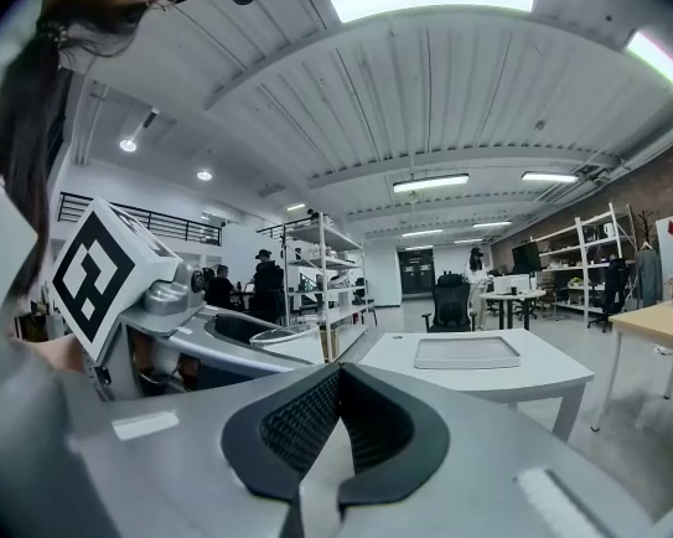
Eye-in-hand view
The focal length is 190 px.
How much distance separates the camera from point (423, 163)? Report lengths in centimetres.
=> Maybe 173.0 cm.
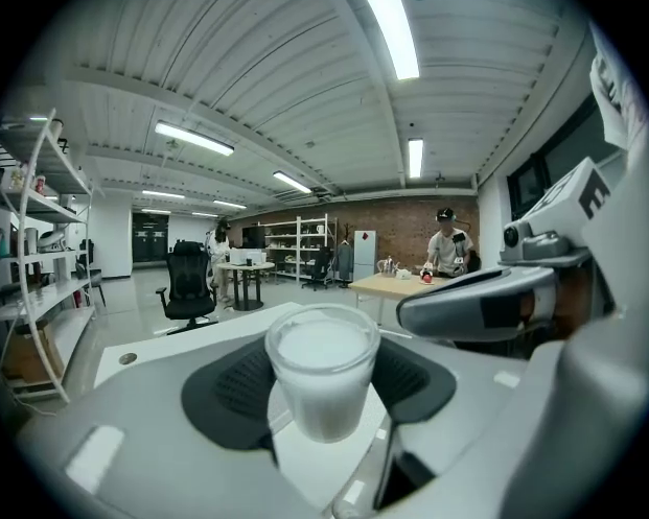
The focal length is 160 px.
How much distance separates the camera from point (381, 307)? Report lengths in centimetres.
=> Maybe 151.4 cm.
